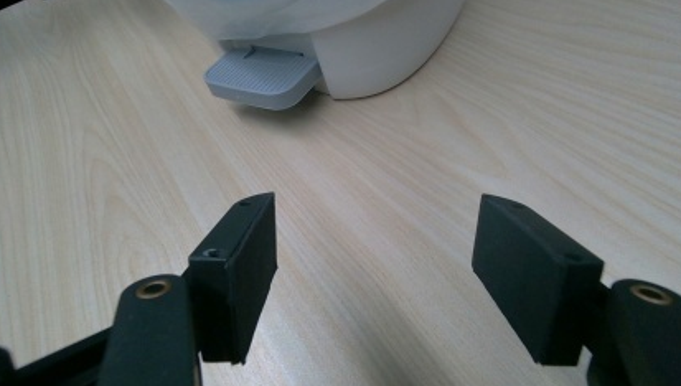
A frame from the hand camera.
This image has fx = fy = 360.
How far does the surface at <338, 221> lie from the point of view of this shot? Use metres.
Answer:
Approximately 0.170 m.
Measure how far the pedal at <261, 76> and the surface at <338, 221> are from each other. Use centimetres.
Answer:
Somewhere around 9.5 cm.
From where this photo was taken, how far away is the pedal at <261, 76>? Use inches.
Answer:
Roughly 7.9 in from the viewpoint.
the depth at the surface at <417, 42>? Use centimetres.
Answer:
I'd estimate 20.0 cm.
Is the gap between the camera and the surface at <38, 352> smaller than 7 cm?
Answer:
No
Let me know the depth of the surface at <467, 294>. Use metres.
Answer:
It's roughly 0.139 m from the lens.
